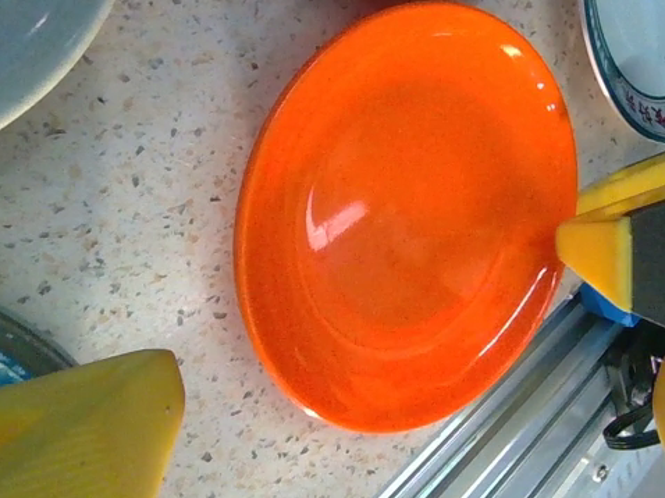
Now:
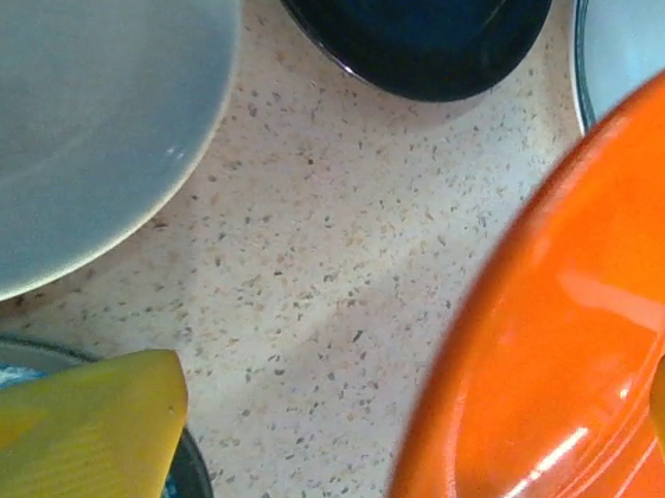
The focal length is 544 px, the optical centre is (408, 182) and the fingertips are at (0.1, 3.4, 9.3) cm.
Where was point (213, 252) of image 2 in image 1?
[129, 169]
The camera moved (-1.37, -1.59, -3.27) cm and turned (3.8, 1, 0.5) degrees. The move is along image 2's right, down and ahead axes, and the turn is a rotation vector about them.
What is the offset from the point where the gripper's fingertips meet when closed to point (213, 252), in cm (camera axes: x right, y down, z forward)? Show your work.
Match in image 1: (129, 169)
Lens distortion: small
With the camera's turn undone = (129, 169) rotated by (-3.8, -1, -0.5) degrees = (117, 208)
Disparity in x = 117 − 213 = -96 px
Pixels from centre = 117 − 408 = -291 px
Depth = (focal length × move right − pixels from centre × move ahead) ÷ disparity = (544 × (-1.37) − (-291) × (-3.27)) ÷ (-96) = (-745.28 − 951.57) ÷ (-96) = -1696.85 ÷ (-96) = 17.7 cm
Right of the camera = (x − centre x) × depth ÷ focal length = (213 − 408) × 17.7 ÷ 544 = -6.3 cm
Down from the camera = (y − centre y) × depth ÷ focal length = (252 − 182) × 17.7 ÷ 544 = 2.3 cm
Offset = (right, down, depth) − fingertips = (-6.3, 2.3, 17.7) − (0.1, 3.4, 9.3) = (-6.4, -1.1, 8.4) cm
Is that point where the fingertips would close? no
